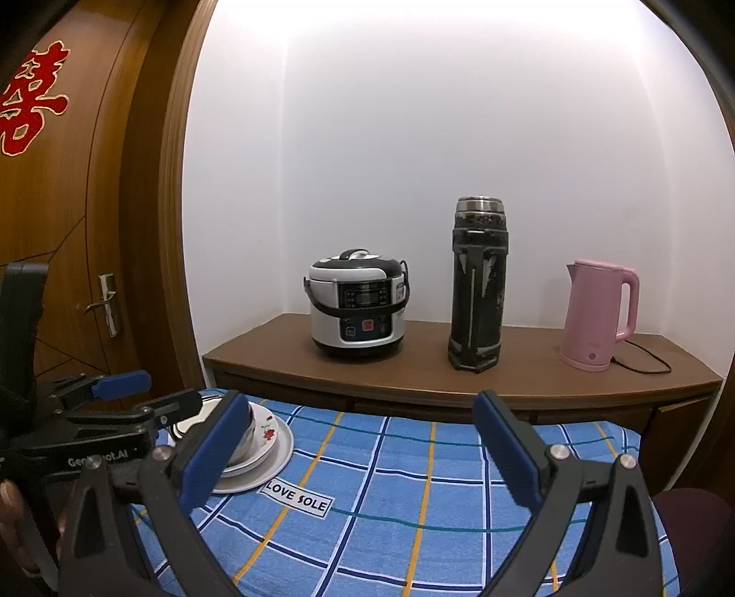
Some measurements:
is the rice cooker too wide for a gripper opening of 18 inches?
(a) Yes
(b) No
(b)

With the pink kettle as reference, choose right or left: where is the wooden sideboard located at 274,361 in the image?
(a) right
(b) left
(b)

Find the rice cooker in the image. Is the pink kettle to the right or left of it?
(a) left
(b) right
(b)

